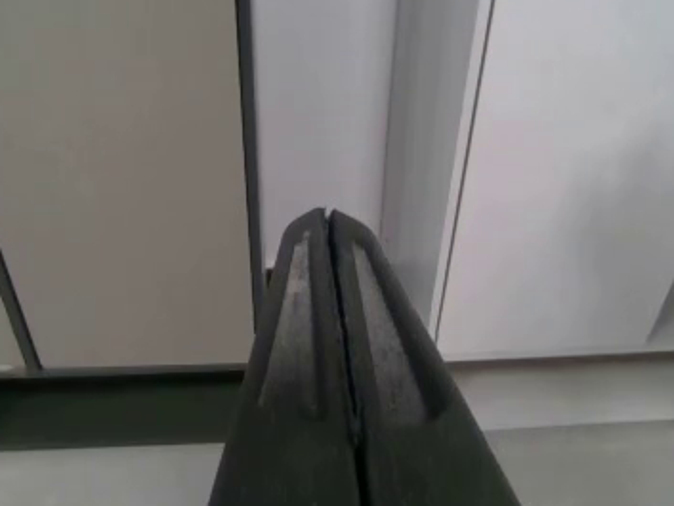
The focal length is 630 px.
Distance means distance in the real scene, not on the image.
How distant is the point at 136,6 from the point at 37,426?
602mm

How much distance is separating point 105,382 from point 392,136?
0.542 metres

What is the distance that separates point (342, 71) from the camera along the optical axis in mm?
872

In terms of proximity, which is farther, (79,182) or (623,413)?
(623,413)

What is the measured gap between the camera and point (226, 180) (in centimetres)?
60.6

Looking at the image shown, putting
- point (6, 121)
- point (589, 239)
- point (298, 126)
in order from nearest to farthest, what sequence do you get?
point (6, 121) → point (589, 239) → point (298, 126)

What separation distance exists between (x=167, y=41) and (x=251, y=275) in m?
0.267

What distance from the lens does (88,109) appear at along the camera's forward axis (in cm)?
54.4

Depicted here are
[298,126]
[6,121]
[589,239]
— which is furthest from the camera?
[298,126]

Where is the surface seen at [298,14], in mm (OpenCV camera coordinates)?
(-54, -317, 821)

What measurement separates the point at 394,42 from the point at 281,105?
0.178 meters

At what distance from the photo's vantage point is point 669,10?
0.576m

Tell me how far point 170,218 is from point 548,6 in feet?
1.322

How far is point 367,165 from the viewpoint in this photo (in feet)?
3.167

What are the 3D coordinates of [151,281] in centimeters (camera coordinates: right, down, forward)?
(-20.8, 3.2, 66.7)

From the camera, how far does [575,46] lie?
581mm

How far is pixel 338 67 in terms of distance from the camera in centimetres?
86.9

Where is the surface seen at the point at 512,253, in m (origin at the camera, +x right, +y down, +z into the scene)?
(0.193, 0.001, 0.715)

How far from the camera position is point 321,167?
3.136 ft

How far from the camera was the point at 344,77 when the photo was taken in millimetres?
877

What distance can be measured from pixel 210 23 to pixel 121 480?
60.9cm

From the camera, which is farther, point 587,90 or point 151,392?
point 151,392

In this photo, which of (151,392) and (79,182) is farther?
(151,392)
